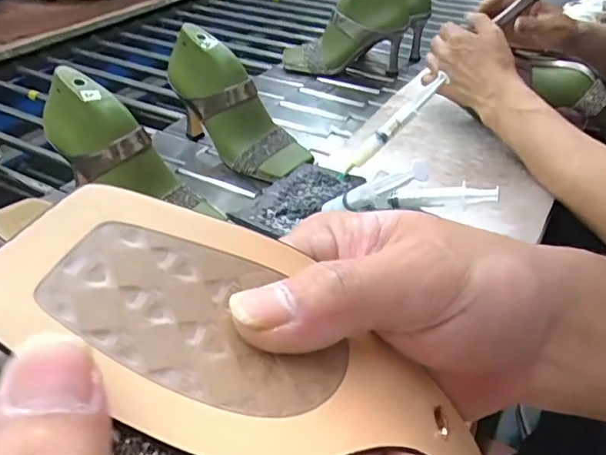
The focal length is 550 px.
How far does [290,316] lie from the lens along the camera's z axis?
0.512 feet

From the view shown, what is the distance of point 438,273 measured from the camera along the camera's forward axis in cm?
17.0

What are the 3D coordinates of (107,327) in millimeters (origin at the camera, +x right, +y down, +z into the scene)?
(-49, 25, 139)

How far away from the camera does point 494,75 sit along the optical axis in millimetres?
639

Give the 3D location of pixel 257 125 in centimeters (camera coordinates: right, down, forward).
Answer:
(-5.9, -13.1, 70.9)

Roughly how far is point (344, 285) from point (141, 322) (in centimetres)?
5.7

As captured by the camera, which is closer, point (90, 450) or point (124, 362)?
point (90, 450)

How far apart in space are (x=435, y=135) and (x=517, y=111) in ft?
0.375

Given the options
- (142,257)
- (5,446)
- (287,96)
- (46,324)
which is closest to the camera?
(5,446)

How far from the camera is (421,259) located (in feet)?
0.565

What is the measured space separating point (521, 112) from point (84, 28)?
968mm

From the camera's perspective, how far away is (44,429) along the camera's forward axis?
10.4 centimetres

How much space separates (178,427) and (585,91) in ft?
2.445

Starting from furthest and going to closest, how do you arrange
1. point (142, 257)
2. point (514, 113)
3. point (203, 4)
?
point (203, 4), point (514, 113), point (142, 257)

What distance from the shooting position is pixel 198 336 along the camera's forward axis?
15.2 cm

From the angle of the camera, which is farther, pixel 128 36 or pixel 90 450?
pixel 128 36

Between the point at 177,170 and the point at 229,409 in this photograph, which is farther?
the point at 177,170

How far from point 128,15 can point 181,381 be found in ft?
4.283

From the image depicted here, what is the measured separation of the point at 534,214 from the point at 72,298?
0.516m

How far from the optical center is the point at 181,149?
0.810m

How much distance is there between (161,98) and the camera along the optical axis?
0.922 m

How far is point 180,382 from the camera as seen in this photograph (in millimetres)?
139

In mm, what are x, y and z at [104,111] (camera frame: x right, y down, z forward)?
(-203, -119, 565)
